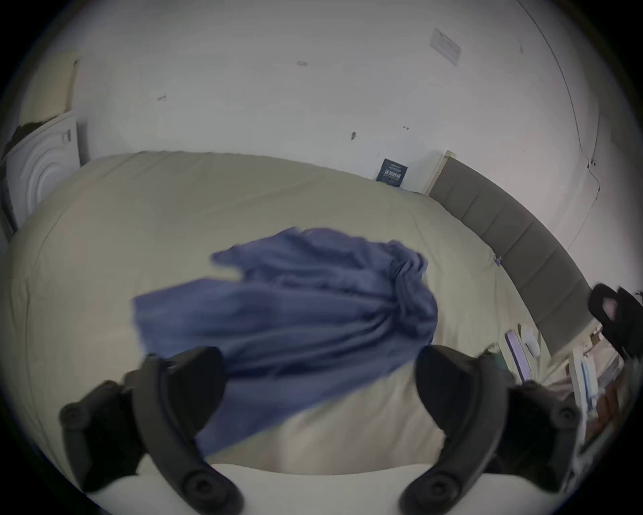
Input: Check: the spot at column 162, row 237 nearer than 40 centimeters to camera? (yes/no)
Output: yes
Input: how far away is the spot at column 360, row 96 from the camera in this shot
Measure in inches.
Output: 26.6 inches
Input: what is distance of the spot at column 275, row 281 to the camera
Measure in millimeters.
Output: 255 millimeters
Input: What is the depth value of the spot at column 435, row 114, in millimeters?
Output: 739 millimeters
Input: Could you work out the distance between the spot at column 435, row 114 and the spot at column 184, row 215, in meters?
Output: 1.239 meters
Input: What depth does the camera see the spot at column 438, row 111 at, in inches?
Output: 28.5 inches
